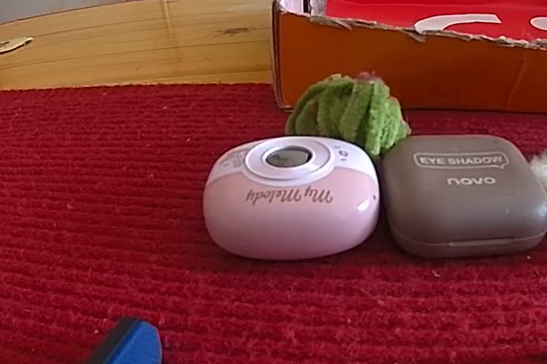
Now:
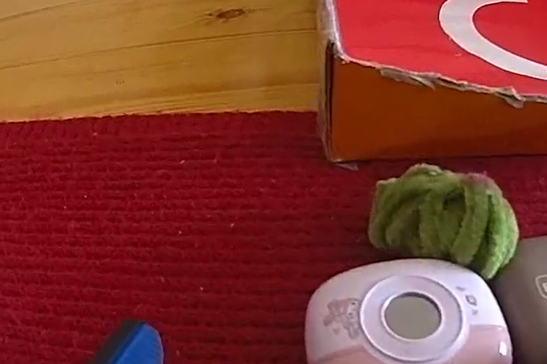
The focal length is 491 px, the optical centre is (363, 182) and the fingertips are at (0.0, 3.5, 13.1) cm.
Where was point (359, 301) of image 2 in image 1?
[250, 149]
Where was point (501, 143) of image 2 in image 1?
[423, 90]
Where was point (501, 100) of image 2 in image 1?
[407, 37]
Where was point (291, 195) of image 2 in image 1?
[242, 126]
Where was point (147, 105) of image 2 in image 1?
[151, 80]
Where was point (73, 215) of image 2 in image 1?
[72, 137]
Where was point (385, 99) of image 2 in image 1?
[319, 48]
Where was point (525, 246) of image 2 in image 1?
[413, 138]
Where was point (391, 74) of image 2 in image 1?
[317, 20]
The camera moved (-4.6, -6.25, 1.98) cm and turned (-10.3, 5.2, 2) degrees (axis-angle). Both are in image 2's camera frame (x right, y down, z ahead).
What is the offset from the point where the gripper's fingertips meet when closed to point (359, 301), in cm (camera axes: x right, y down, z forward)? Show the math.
Match in image 1: (250, 149)
Lens distortion: small
Corrected for the turn = (250, 149) rotated by (10.3, -5.2, -2) degrees = (195, 61)
Disparity in y = 61 − 301 = -240 px
Pixels from centre = 61 − 182 = -121 px
Depth = (focal length × move down − pixels from centre × move ahead) / disparity = (491 × (-6.25) − (-121) × 1.98) / (-240) = (-3068.75 − (-239.58)) / (-240) = -2829.17 / (-240) = 11.8 cm
Right of the camera = (x − centre x) × depth / focal length = (359 − 363) × 11.8 / 491 = -0.1 cm
Down from the camera = (y − centre y) × depth / focal length = (301 − 182) × 11.8 / 491 = 2.9 cm
Offset = (right, down, depth) − fingertips = (-0.1, 2.9, 11.8) − (0.0, 3.5, 13.1) = (-0.1, -0.6, -1.3) cm
Between the fingers? yes
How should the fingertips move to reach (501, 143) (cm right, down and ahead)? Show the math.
Match in image 1: (423, 90)
Lens distortion: small
Corrected for the turn = (423, 90) rotated by (10.3, -5.2, -2) degrees = (375, -6)
Disparity in y = -6 − 143 = -149 px
Pixels from centre = -6 − 182 = -188 px
Depth = (focal length × move down − pixels from centre × move ahead) / disparity = (491 × (-6.25) − (-188) × 1.98) / (-149) = (-3068.75 − (-372.24)) / (-149) = -2696.51 / (-149) = 18.1 cm
Right of the camera = (x − centre x) × depth / focal length = (501 − 363) × 18.1 / 491 = 5.1 cm
Down from the camera = (y − centre y) × depth / focal length = (143 − 182) × 18.1 / 491 = -1.4 cm
Offset = (right, down, depth) − fingertips = (5.1, -1.4, 18.1) − (0.0, 3.5, 13.1) = (5.1, -4.9, 5.0) cm
Between the fingers? no
